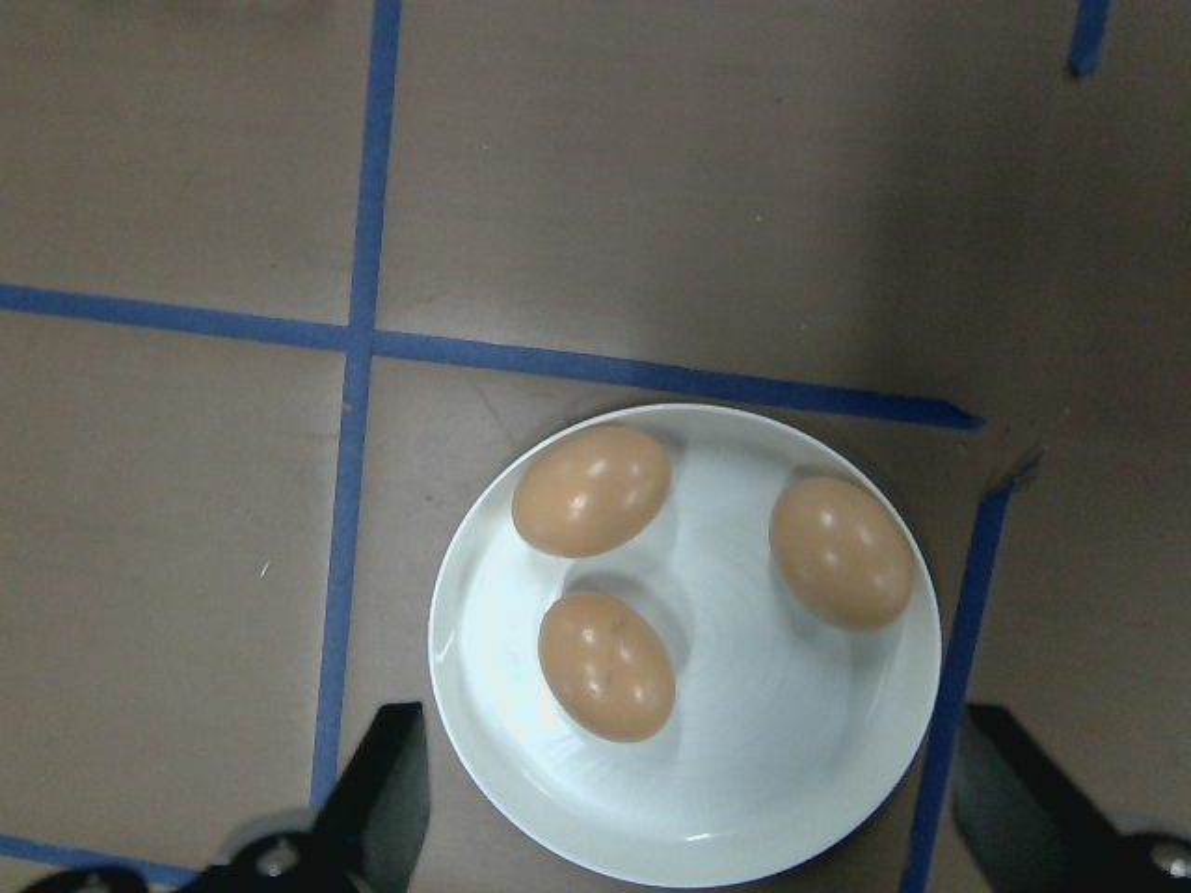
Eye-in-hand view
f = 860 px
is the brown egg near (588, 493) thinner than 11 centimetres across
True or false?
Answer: true
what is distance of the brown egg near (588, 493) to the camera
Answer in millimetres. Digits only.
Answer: 289
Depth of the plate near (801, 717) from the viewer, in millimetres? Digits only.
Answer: 325
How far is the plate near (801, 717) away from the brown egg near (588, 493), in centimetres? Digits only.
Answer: 12.2
